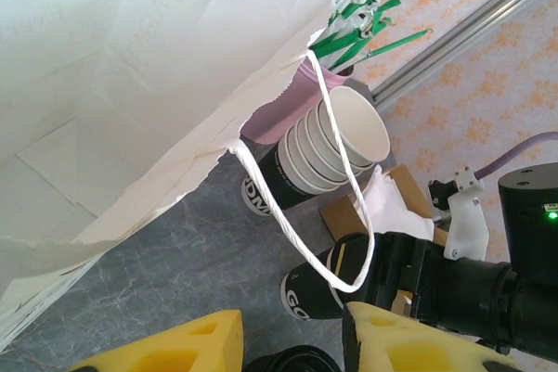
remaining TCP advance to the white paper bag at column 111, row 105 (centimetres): 26.4
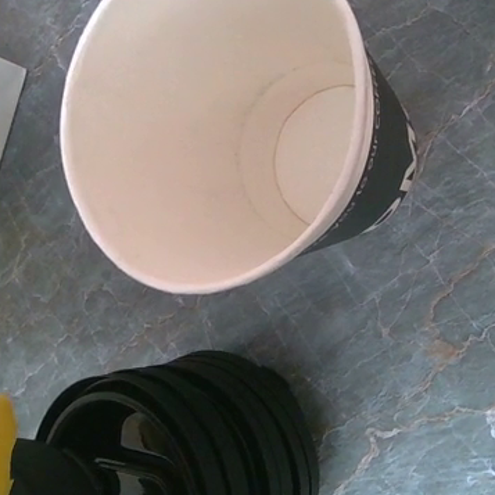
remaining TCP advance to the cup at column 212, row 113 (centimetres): 11.6
